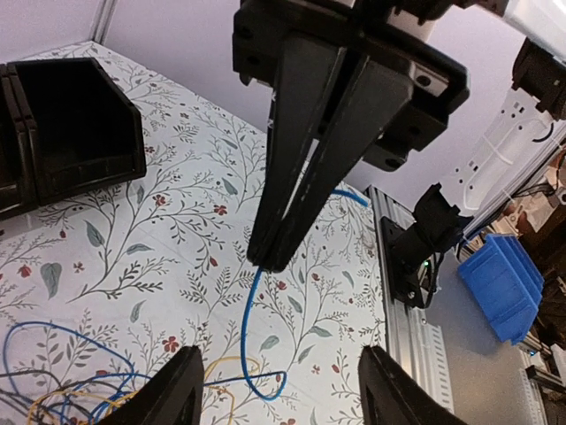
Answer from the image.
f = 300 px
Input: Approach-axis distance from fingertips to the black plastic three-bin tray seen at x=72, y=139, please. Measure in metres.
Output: 0.239
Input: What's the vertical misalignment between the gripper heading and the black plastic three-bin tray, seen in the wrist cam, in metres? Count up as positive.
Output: 0.035
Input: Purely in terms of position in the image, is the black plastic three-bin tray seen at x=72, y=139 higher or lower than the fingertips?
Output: higher
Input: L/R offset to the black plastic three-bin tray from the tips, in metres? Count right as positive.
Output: -0.250
